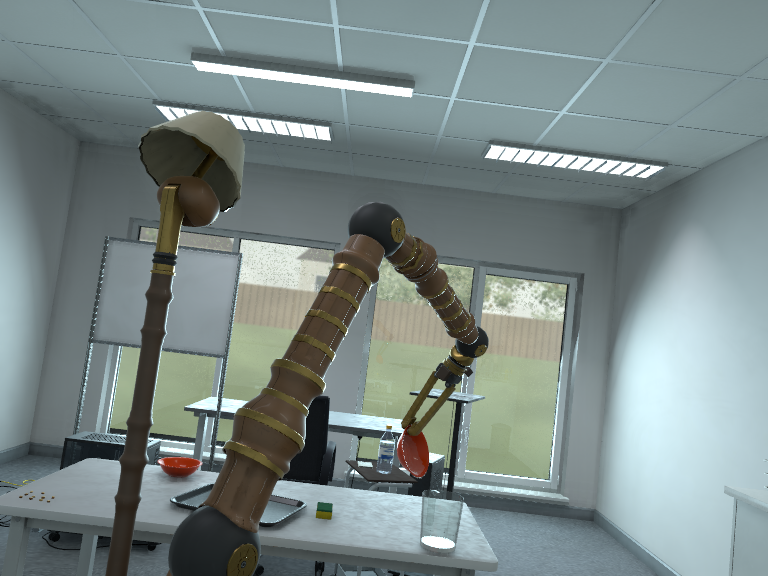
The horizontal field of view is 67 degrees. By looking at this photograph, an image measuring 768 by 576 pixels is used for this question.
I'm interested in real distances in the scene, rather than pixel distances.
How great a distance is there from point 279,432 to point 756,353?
3.060 meters

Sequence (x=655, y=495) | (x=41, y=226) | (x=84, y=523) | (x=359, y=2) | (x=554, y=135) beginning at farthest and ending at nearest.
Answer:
(x=41, y=226)
(x=655, y=495)
(x=554, y=135)
(x=359, y=2)
(x=84, y=523)

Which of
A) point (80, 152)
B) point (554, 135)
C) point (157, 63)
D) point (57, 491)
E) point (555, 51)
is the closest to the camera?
point (57, 491)

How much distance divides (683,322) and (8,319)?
15.973 feet

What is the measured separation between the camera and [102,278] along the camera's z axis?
3.732 meters

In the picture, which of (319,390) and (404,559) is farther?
(404,559)

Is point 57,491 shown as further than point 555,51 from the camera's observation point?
No

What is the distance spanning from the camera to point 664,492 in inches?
153.64

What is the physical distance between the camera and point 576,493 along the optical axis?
16.303ft

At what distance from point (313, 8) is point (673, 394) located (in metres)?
3.282

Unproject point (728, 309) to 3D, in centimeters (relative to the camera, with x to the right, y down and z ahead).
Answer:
(202.8, 12.7, 344.5)

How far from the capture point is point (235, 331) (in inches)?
266.17

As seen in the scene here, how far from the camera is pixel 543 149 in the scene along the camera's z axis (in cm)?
386.8

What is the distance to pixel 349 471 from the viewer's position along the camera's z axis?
3.169m

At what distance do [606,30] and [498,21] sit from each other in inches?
17.64

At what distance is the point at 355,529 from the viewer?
1736mm

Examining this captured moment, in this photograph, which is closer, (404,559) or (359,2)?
(404,559)

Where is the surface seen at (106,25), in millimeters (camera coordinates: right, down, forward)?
(-1389, -1314, 2929)

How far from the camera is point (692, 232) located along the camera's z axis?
3.952m

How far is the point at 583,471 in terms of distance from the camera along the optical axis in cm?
498.6

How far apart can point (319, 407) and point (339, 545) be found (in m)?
1.592

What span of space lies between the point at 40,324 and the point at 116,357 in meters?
0.647

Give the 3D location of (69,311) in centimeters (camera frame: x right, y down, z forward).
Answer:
(-268.5, 20.1, 499.7)
